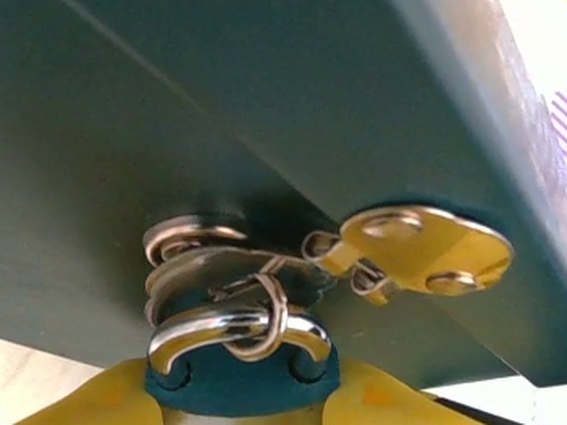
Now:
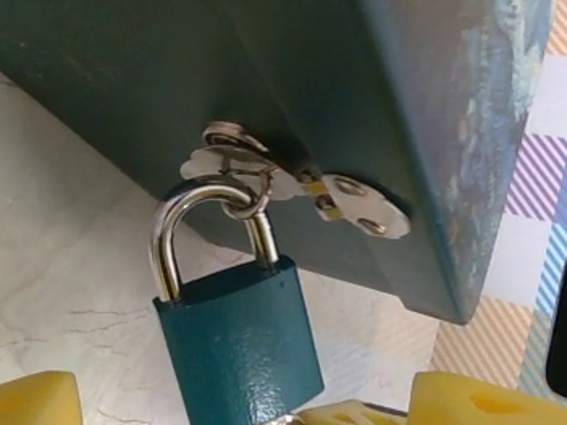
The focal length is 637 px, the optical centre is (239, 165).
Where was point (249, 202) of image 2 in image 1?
moved
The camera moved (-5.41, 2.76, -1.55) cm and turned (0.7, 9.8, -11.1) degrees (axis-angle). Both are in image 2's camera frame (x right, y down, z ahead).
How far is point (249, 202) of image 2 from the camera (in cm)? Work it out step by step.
Same point in image 1: it moved, so can't triangulate
Depth ≈ 10.5 cm
